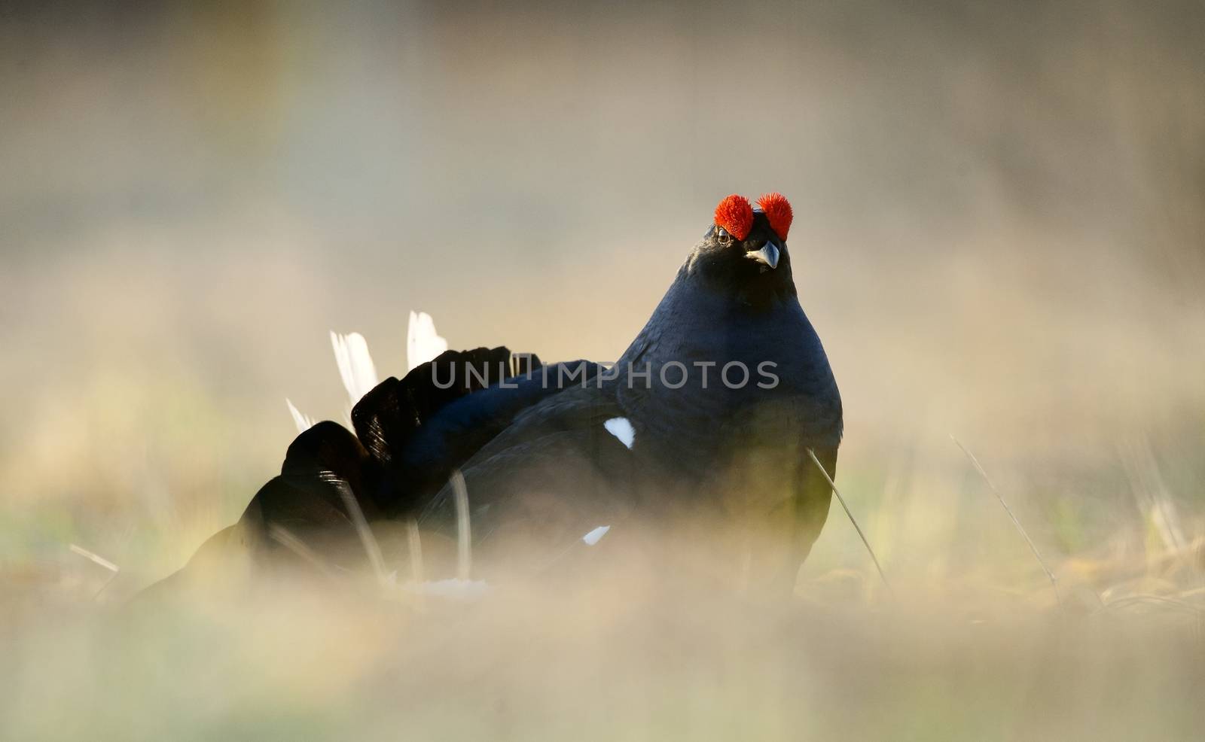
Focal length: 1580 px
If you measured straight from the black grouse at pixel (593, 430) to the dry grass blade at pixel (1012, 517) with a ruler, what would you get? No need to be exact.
Roughly 32 cm.

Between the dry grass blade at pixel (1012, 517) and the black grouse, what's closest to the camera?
The dry grass blade.

